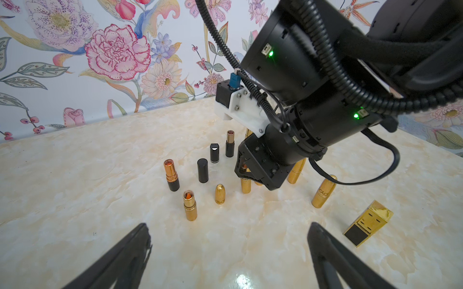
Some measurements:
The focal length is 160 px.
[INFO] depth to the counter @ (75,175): 332 millimetres.
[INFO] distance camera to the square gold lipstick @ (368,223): 229 millimetres.
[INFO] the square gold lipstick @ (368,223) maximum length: 75 millimetres.
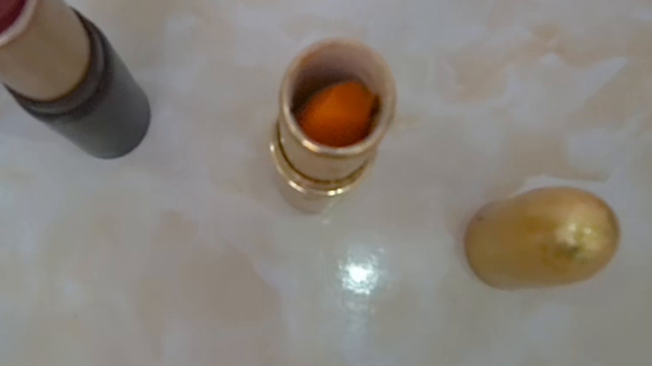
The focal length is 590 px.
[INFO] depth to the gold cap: 106 millimetres.
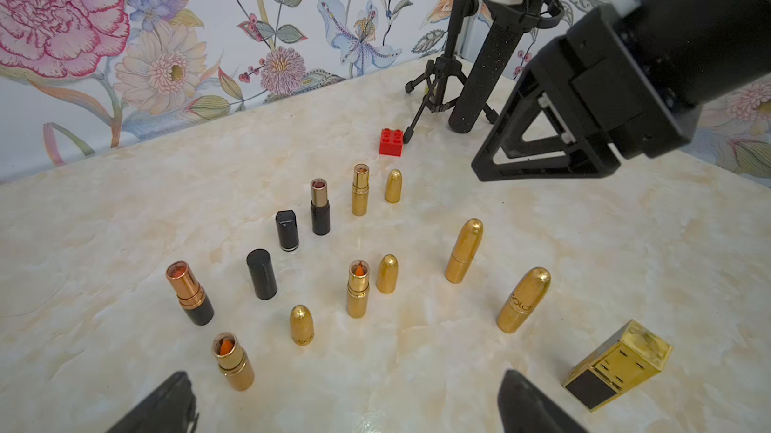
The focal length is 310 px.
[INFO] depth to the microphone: 429 millimetres.
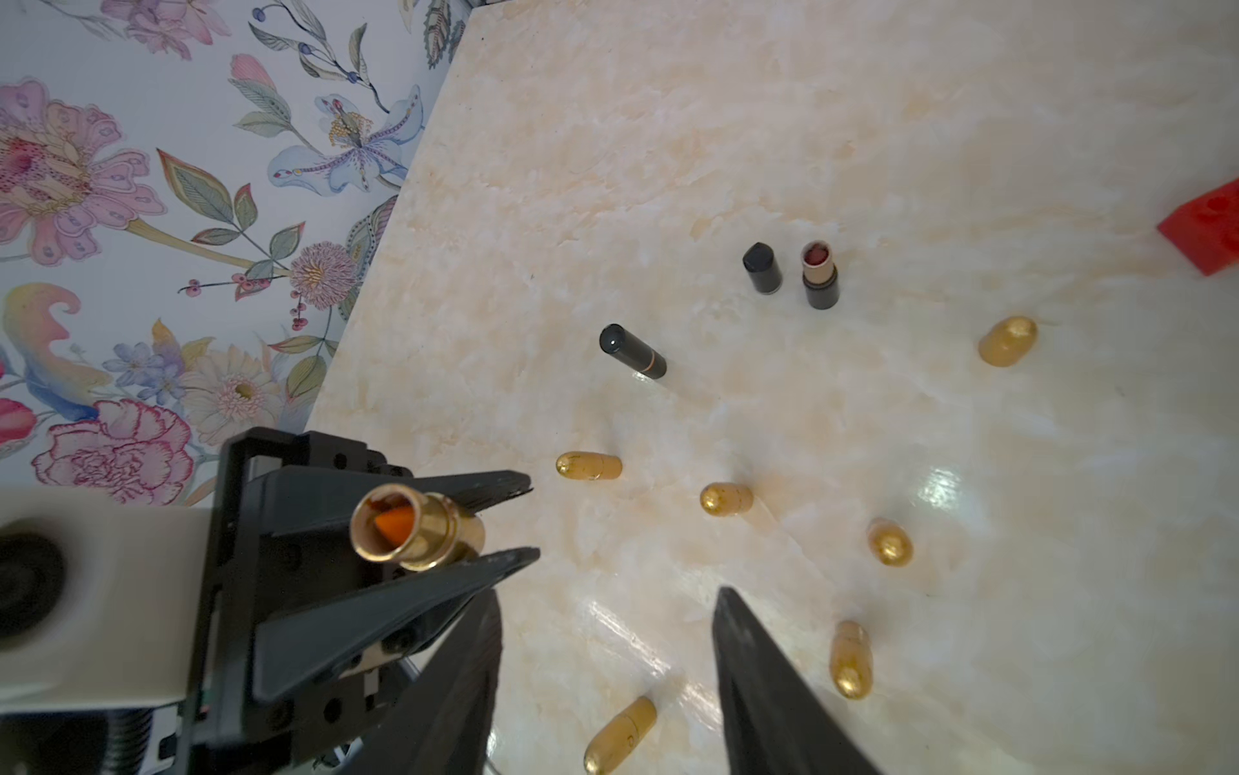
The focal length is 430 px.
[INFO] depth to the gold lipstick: 113 millimetres.
